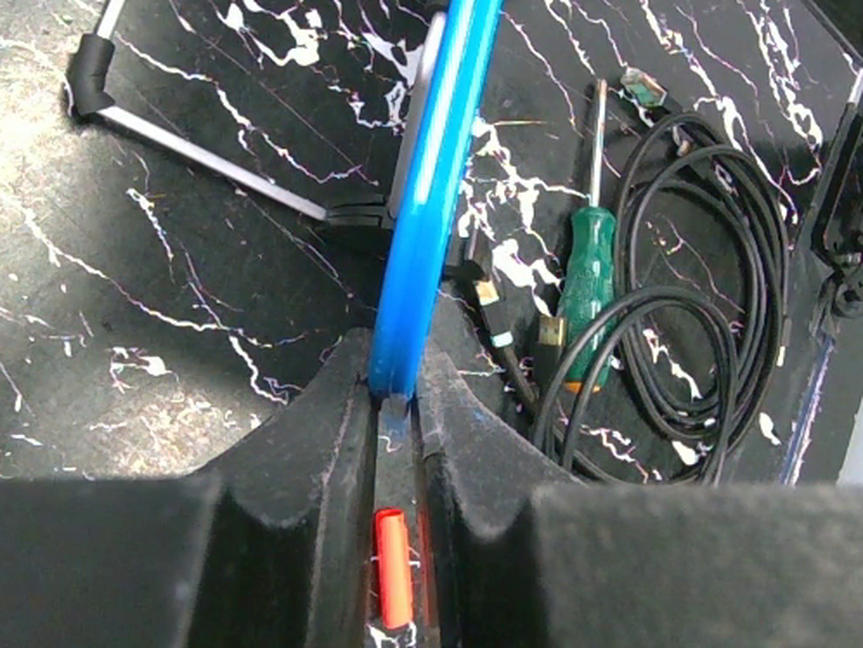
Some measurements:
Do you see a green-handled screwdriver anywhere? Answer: yes
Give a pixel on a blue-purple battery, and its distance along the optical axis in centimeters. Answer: I don't see any blue-purple battery in this image.
